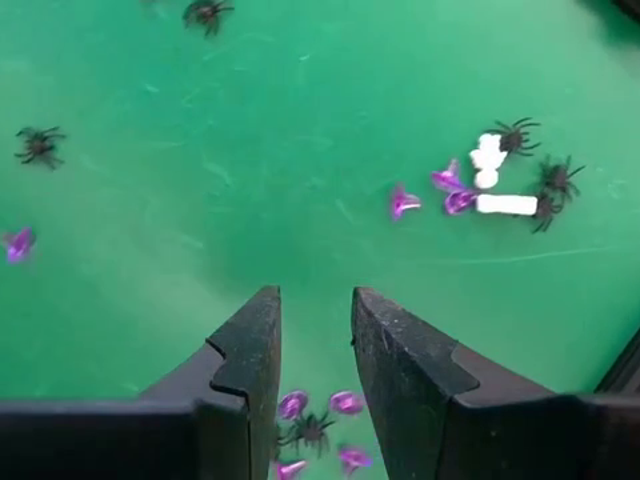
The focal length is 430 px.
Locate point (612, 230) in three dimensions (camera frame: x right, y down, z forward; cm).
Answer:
(20.2, -0.7, 31.5)

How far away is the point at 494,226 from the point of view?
30.6cm

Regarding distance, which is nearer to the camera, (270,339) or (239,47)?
(270,339)

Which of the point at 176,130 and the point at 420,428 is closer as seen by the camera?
the point at 420,428

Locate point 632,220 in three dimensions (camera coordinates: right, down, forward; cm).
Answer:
(21.6, -1.3, 31.6)

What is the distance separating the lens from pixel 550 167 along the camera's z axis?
0.309 metres

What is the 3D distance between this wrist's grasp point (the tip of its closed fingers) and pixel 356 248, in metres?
0.187

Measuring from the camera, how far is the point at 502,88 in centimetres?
30.6

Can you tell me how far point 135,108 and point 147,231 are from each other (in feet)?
0.269

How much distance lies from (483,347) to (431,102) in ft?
0.561

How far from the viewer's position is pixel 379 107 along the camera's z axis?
29.7cm

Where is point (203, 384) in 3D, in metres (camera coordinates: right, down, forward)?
(-0.016, 0.020, 0.060)

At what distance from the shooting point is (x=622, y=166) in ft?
1.035

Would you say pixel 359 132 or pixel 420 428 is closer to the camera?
pixel 420 428

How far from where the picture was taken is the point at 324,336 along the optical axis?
0.293m

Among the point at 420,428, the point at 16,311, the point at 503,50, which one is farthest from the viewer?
the point at 503,50

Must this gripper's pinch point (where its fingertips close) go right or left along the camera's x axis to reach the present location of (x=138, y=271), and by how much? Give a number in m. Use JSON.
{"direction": "left", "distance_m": 0.122}

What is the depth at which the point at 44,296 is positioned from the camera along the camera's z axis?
10.68 inches

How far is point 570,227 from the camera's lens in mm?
311

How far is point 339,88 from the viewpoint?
11.56 inches

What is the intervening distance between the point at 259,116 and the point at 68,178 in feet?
0.436

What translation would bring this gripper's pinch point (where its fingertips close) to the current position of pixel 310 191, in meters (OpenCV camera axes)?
(-0.009, -0.051, 0.182)

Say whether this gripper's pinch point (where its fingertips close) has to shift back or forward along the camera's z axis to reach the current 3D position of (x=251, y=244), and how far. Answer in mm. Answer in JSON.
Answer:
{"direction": "forward", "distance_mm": 178}

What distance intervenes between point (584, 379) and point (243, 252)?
0.824ft

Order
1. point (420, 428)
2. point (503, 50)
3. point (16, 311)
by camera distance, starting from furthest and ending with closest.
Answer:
point (503, 50), point (16, 311), point (420, 428)

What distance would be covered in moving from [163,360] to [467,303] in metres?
0.208

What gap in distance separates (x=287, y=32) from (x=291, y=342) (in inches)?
8.18
